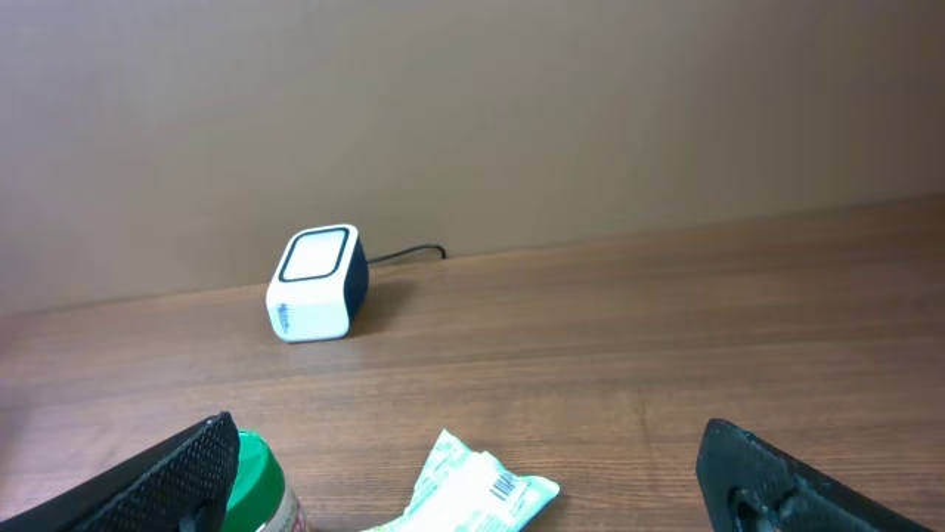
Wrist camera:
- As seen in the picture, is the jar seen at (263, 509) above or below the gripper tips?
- Below.
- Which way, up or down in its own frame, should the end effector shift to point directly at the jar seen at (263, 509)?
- Down.
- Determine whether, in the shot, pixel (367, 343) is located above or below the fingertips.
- Above.
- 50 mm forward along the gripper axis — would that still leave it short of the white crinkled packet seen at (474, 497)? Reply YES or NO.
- YES.
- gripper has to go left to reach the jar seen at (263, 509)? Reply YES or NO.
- YES.
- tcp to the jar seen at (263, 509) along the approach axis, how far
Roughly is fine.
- 3 in.
